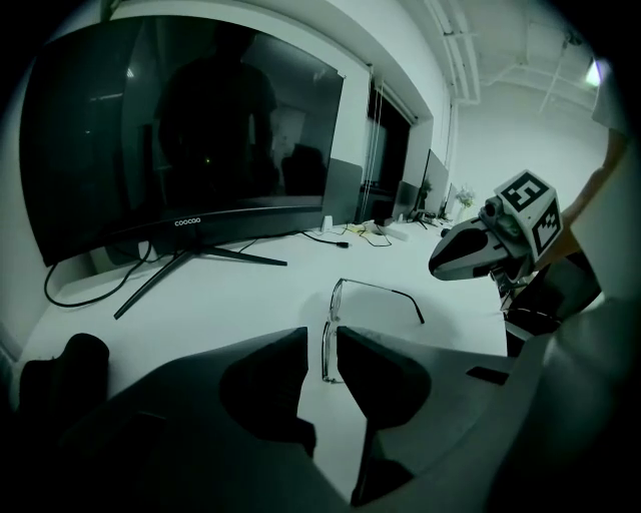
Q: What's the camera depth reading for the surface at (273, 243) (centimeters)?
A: 42.0 cm
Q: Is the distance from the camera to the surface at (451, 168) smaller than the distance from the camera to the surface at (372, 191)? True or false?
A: false
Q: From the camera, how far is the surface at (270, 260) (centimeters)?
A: 32.3 cm
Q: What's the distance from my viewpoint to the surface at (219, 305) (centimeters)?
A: 20.7 cm
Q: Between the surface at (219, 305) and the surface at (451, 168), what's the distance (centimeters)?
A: 320.7 cm
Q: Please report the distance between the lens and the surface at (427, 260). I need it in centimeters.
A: 45.1 cm
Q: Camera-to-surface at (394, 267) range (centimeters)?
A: 38.4 cm
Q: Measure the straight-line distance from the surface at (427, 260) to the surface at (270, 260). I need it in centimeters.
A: 48.3 cm
